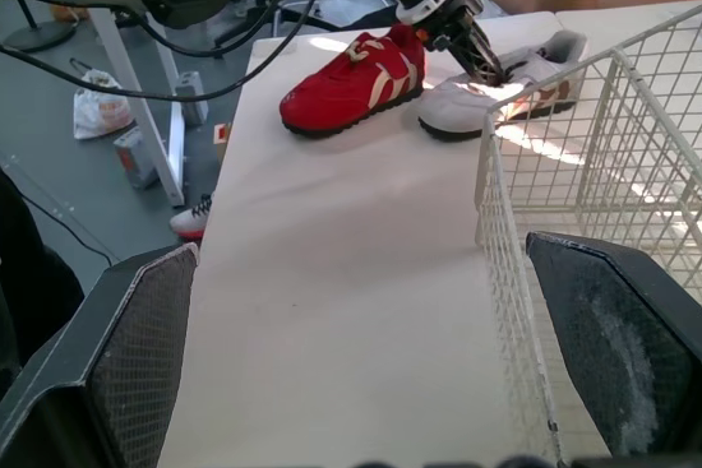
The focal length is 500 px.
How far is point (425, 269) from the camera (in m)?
0.352
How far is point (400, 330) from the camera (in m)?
0.317
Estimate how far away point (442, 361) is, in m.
0.298
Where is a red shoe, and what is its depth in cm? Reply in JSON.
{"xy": [378, 73], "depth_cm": 47.1}
